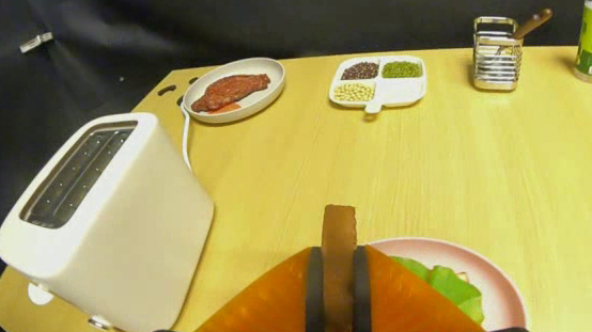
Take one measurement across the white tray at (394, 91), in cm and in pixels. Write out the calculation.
Real span ~ 15.4 cm
Edge pixels: (331, 84), (425, 84)
Span in pixels = 425 - 331 = 94 px
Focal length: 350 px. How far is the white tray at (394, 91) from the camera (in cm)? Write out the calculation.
Distance from the camera = focal length * real span / span in pixels = 350 * 15.4 / 94 = 57.3 cm
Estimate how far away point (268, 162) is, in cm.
43.9
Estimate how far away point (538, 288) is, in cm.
23.9
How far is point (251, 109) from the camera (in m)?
0.540
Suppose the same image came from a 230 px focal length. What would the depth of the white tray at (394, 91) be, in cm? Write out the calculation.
Distance from the camera = focal length * real span / span in pixels = 230 * 15.4 / 94 = 37.7 cm
